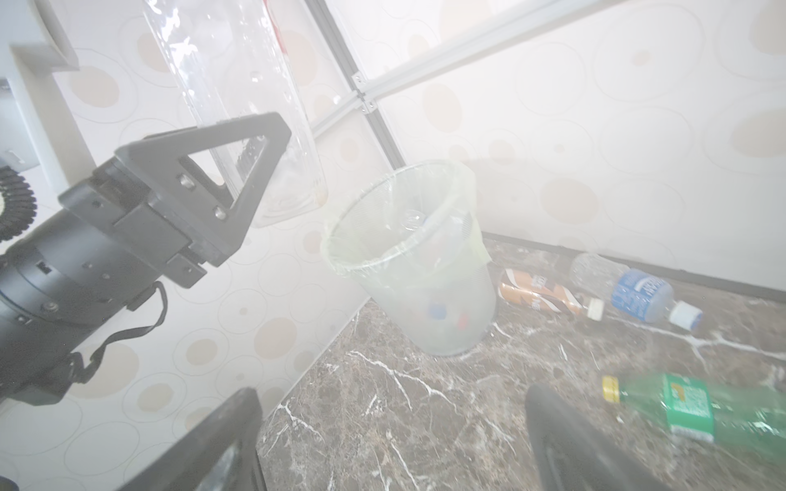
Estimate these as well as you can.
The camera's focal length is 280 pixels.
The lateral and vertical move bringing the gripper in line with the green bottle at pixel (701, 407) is 33.3 cm to the right and 19.3 cm down.
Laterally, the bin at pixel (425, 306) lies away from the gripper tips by 5.8 cm to the right.
